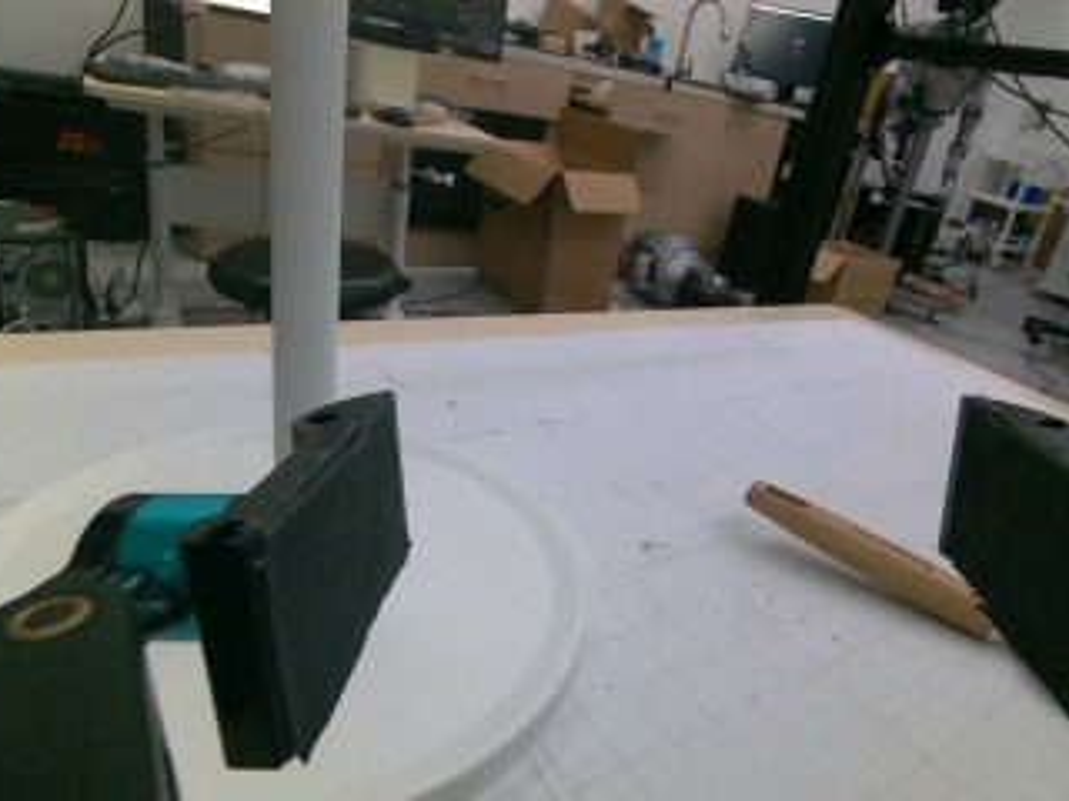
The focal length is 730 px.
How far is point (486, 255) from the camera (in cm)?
270.8
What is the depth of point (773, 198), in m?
3.441
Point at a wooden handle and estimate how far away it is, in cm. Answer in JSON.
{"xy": [913, 579], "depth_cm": 32.2}
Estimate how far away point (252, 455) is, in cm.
31.9
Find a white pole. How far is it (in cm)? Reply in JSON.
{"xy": [322, 178], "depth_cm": 19.8}
